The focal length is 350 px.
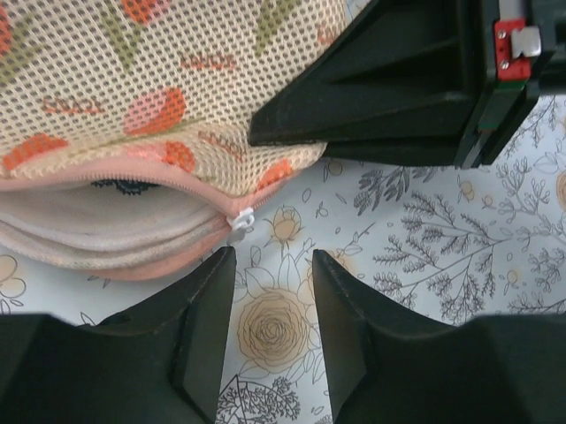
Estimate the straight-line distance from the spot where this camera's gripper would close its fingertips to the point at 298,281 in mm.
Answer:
45

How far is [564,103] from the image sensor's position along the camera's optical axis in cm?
27.9

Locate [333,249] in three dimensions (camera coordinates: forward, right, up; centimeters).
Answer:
(19.8, 3.3, -2.0)

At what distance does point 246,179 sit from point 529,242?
0.738ft

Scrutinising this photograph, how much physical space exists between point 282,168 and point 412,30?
0.238 feet

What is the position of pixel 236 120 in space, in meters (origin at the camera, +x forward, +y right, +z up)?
(0.146, -0.017, 0.040)

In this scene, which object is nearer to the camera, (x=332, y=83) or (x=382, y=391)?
(x=382, y=391)

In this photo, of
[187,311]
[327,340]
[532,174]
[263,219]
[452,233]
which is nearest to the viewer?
[187,311]

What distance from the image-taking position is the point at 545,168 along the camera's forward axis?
0.262 meters

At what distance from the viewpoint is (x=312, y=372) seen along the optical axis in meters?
0.184

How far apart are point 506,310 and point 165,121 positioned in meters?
0.241

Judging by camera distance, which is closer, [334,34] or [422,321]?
[422,321]

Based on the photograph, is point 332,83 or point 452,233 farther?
point 452,233

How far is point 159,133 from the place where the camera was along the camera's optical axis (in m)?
0.136

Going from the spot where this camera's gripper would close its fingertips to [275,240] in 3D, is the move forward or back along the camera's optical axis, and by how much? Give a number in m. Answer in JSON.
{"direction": "forward", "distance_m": 0.039}

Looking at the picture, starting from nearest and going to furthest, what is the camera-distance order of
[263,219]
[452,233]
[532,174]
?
[263,219] < [452,233] < [532,174]

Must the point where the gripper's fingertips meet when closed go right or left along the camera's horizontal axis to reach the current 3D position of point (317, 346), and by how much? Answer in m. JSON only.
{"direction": "right", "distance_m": 0.024}

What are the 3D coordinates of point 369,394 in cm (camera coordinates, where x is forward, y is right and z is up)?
(6.4, 1.7, -3.3)

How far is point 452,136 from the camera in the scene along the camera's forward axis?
129mm

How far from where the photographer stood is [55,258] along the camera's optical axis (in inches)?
5.34

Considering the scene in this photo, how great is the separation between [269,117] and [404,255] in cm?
12.6

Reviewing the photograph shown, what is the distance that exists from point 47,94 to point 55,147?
21mm

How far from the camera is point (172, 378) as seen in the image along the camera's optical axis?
0.062 meters

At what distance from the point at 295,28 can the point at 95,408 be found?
144 millimetres

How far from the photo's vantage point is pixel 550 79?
120 mm

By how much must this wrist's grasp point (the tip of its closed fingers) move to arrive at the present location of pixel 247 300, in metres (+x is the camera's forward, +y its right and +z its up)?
(0.030, -0.013, -0.026)

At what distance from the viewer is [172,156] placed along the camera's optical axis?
4.69 inches
